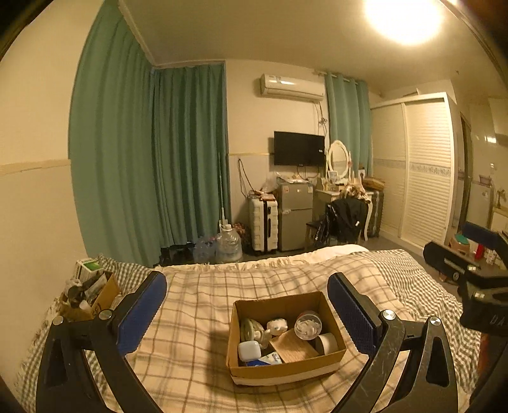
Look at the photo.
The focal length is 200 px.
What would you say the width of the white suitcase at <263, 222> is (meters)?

0.311 m

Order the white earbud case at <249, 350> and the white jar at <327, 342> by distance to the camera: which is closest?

the white jar

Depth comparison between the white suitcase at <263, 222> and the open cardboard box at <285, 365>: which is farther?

the white suitcase

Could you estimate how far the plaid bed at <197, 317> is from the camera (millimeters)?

461 mm

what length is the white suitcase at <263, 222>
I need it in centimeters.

63.9 cm

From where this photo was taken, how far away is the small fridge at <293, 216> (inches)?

87.0 in

